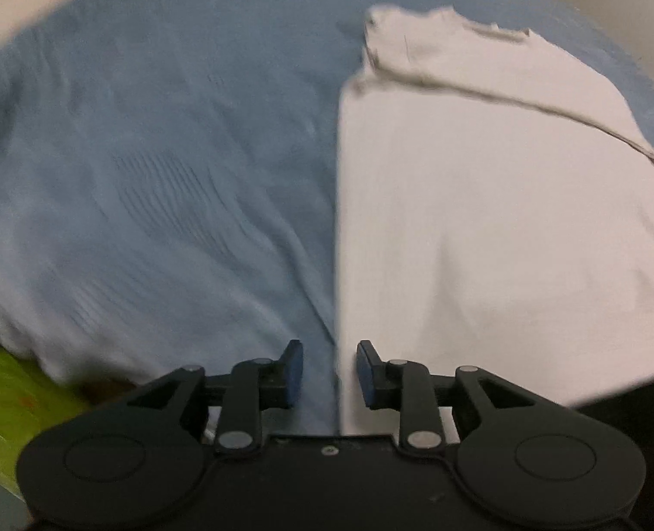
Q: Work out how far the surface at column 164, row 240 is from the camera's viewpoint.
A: The camera is 21.7cm from the surface at column 164, row 240.
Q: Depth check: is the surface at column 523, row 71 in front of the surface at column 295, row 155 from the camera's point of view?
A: Nope
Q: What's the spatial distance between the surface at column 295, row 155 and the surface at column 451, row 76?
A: 22.2cm or so.
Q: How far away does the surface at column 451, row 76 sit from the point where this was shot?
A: Depth: 31.0cm.
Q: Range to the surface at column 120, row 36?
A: 44.3cm or so.
